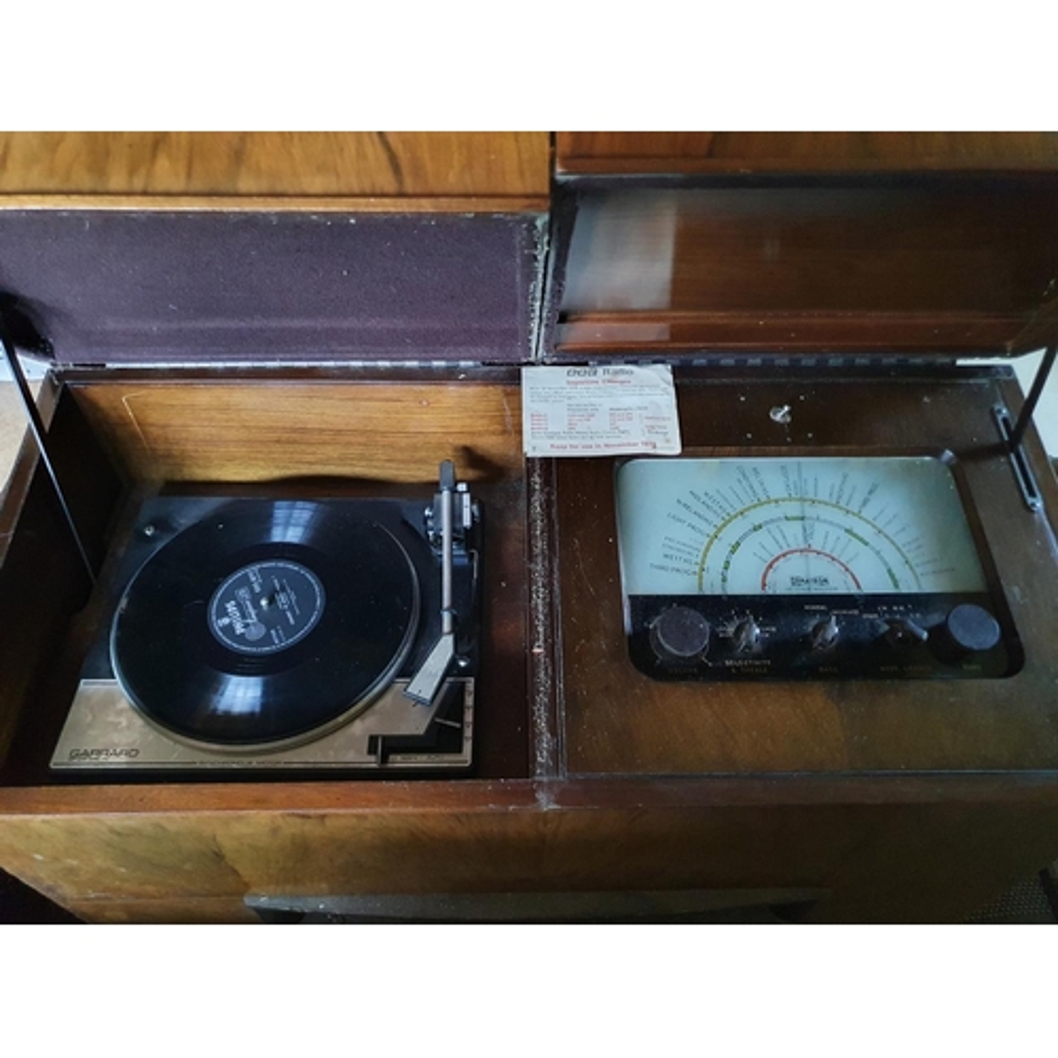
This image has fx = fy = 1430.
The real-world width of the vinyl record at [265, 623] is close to 25.6 cm.
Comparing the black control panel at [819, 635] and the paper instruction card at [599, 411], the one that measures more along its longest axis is the black control panel.
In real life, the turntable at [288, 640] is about 32.6 cm long.
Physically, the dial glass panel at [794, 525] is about 28.8 cm in length.
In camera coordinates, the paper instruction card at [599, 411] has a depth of 119.2 cm.
